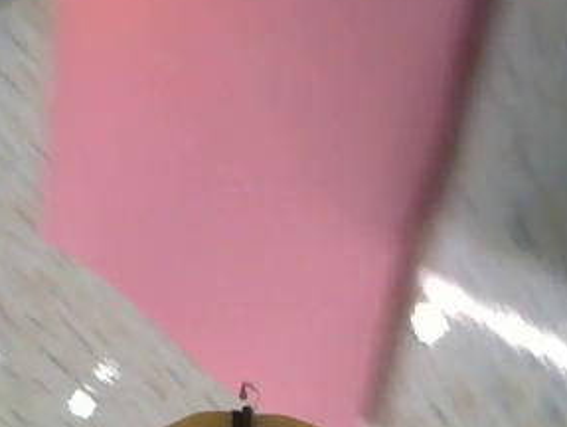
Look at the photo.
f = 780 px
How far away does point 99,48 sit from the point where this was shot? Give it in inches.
6.2 inches.

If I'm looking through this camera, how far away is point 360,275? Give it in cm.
13.5 centimeters.

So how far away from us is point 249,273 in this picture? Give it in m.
0.149 meters.

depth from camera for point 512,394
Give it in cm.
12.4 centimeters.

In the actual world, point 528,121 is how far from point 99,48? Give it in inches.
3.5 inches.

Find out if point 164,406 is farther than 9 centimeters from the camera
Yes.

